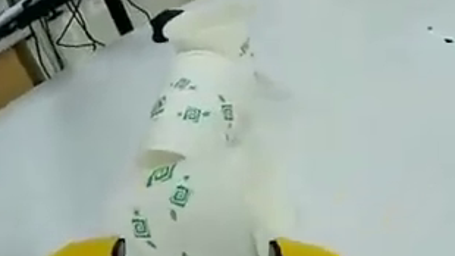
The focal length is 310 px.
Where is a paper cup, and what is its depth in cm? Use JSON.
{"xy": [216, 30], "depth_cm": 23.1}
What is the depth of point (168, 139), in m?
0.185
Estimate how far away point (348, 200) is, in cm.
16.3
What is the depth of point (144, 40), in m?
0.541
